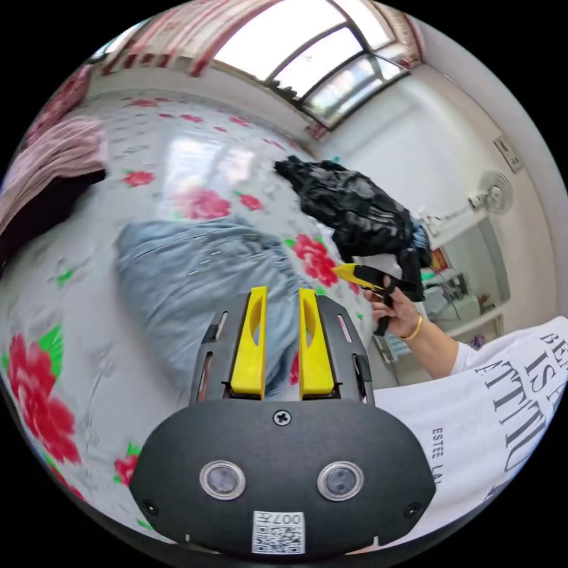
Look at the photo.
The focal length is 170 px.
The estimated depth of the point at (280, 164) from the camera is sixty-eight centimetres.
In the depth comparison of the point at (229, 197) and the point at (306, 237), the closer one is the point at (229, 197).
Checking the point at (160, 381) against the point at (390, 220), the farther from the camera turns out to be the point at (390, 220).
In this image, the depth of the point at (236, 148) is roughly sixty-one centimetres.
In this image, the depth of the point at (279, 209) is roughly fifty-four centimetres.
